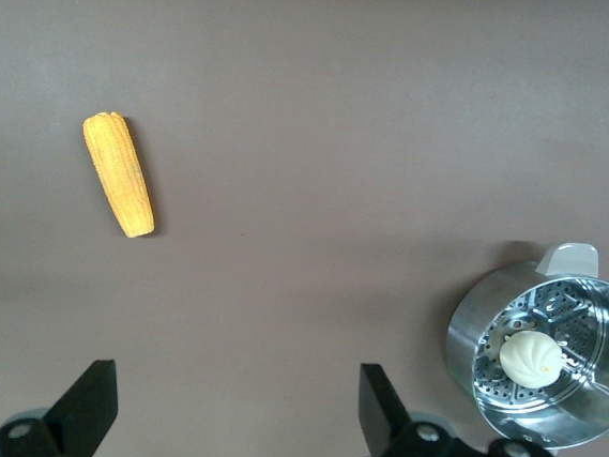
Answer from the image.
Q1. Is the breadth of the corn smaller than 4 inches? True or false?
A1. True

Q2. Looking at this picture, how long is the corn? Roughly is fine.
A2. 6 inches

Q3. distance camera the corn
Roughly is fine.
A3. 19 inches

